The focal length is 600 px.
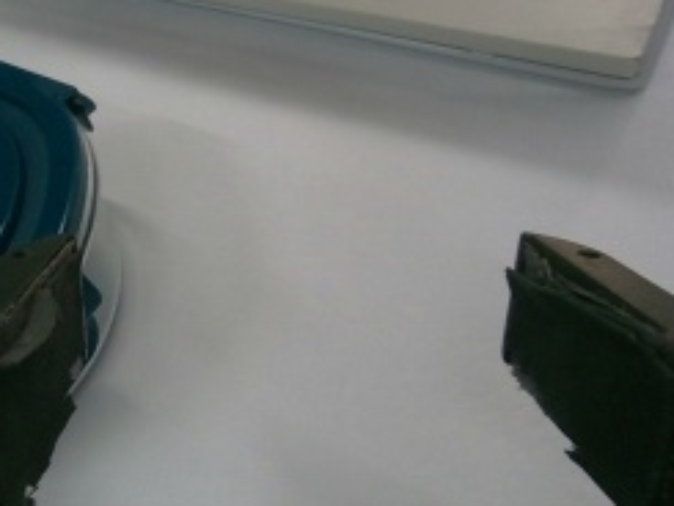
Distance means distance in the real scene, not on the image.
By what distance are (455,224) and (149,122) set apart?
0.485 ft

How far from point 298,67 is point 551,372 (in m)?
0.21

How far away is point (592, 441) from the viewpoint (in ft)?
0.28

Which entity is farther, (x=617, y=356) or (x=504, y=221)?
(x=504, y=221)

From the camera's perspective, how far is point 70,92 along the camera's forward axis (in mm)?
187

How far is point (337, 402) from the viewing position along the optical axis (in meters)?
0.19

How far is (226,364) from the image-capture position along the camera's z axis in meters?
0.20

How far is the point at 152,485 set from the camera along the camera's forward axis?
186 mm

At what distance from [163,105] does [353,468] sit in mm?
186

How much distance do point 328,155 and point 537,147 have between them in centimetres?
7.8

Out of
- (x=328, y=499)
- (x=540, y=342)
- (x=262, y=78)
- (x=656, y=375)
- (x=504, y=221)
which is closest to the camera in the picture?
(x=656, y=375)

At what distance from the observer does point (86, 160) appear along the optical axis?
171mm

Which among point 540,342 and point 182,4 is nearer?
point 540,342

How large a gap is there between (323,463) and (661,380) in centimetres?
12.9

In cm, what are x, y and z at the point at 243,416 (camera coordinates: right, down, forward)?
(-3.1, 5.4, 19.5)

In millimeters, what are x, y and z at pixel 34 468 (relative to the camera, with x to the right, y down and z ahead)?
(-39, 28, 73)

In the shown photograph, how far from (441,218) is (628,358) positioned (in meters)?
0.15

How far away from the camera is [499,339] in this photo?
0.20 m

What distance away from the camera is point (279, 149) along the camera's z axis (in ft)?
0.82

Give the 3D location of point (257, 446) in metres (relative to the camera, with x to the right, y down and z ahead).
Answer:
(-0.026, 0.061, 0.189)

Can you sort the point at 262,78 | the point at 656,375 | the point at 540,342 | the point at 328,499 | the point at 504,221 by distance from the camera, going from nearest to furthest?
the point at 656,375, the point at 540,342, the point at 328,499, the point at 504,221, the point at 262,78

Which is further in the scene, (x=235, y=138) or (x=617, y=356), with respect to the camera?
(x=235, y=138)

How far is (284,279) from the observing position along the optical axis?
0.720ft
